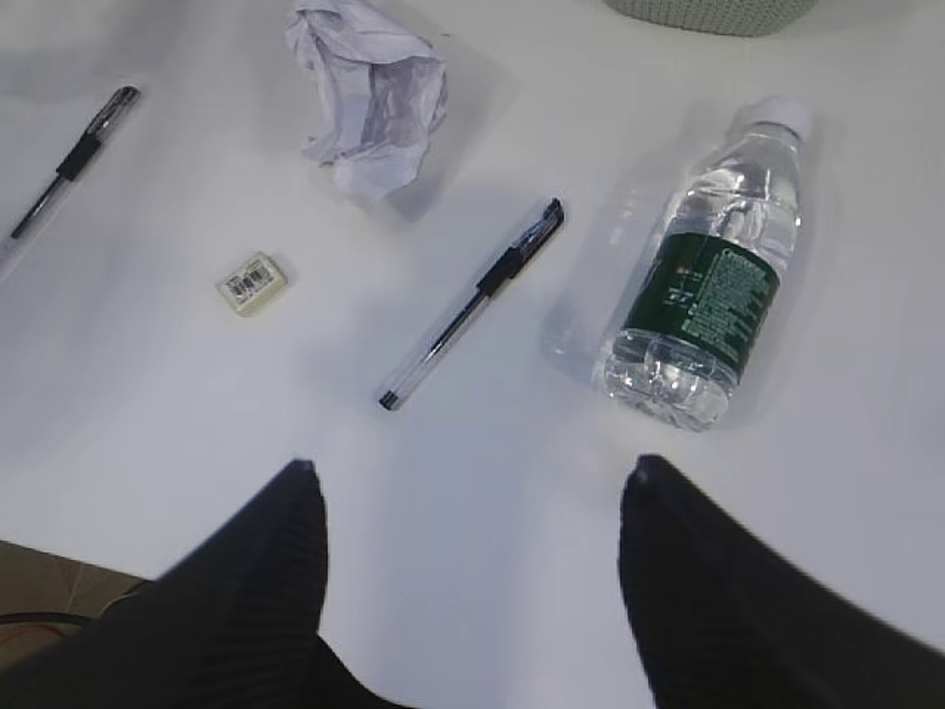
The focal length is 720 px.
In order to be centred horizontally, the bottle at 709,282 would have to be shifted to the left.
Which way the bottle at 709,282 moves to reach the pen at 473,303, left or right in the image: left.
